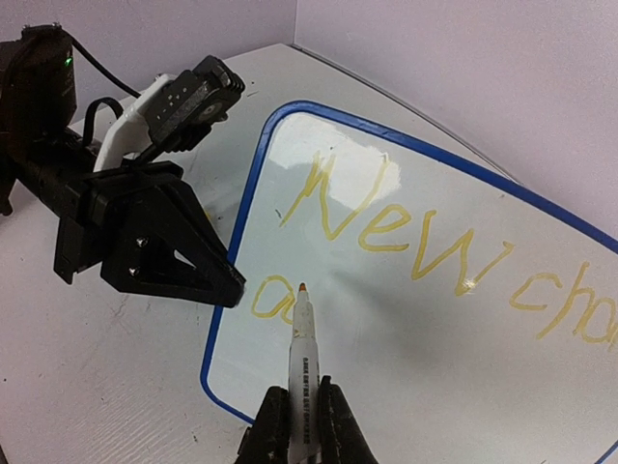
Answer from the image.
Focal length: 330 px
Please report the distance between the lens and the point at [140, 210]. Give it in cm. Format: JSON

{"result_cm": 16.1}

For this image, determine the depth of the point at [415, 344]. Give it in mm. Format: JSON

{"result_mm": 157}

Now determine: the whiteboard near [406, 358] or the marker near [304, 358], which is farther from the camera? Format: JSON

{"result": "whiteboard"}

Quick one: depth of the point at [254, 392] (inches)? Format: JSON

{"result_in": 7.9}

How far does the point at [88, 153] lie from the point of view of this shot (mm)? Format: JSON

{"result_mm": 177}

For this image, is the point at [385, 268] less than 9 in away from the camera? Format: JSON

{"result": true}

